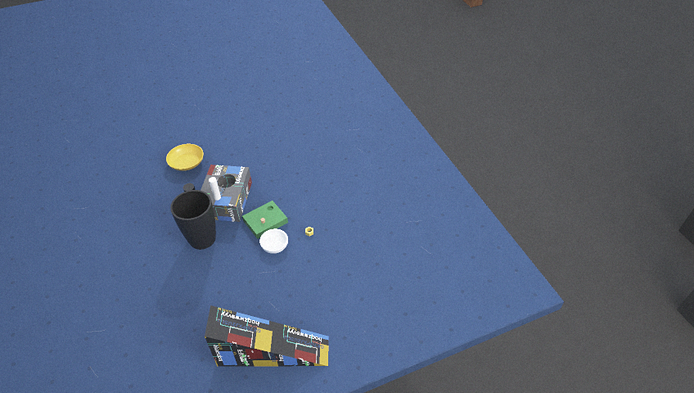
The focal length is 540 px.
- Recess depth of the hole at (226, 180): 1.1 inches
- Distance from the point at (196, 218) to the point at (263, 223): 6.0 inches
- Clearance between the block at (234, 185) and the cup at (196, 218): 0.7 inches
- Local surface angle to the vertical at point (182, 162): 90 deg
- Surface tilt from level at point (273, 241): 0 deg
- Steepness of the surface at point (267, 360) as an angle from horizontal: 90 deg
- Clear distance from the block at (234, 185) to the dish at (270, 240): 2.8 inches
